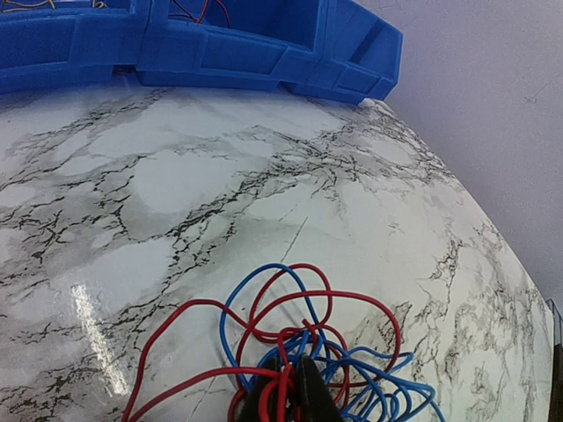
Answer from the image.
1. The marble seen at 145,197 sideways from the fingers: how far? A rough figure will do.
Left: 7 cm.
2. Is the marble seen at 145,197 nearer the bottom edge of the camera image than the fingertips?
No.
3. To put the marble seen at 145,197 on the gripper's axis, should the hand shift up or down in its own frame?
Up.
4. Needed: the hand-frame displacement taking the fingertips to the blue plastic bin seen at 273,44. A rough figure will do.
Left: 1 cm, up: 12 cm, forward: 17 cm.
